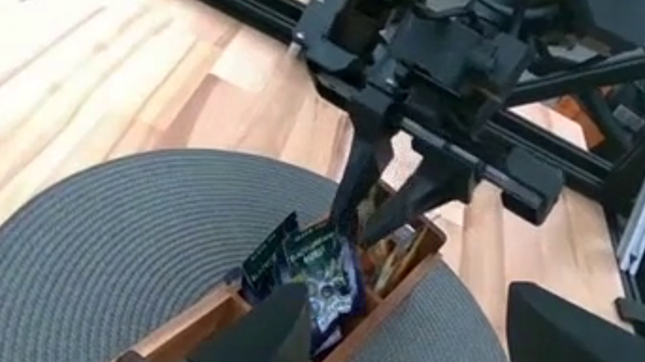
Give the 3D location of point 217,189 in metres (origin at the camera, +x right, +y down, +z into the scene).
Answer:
(-0.080, 0.007, 0.479)

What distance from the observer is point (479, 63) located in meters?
0.323

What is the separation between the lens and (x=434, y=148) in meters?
0.358

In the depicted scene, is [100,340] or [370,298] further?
[370,298]

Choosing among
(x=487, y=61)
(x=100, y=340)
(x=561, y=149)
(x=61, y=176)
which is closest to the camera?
(x=487, y=61)

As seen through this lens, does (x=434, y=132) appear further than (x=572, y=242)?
No

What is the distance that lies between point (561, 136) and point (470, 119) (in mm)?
516

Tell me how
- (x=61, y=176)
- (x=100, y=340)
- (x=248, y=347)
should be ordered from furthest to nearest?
1. (x=61, y=176)
2. (x=100, y=340)
3. (x=248, y=347)

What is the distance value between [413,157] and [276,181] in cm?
17.8

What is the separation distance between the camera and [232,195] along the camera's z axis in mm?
480

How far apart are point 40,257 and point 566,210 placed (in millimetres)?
547

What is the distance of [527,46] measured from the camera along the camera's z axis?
32.5 cm

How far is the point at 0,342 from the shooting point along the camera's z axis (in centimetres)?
32.9

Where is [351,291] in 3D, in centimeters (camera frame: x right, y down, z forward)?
(1.9, 6.9, 38.0)

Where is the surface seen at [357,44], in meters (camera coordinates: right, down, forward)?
(0.039, -0.148, 0.671)

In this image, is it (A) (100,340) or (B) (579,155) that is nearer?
(A) (100,340)

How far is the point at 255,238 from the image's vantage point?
18.00 inches

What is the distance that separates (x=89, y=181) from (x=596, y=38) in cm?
33.7

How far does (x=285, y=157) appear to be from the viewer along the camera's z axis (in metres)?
0.544

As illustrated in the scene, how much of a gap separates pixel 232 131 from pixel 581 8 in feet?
1.025

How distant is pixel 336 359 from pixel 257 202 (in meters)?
0.174

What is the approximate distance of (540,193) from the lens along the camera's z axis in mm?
336

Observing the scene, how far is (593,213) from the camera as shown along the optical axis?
0.707 metres
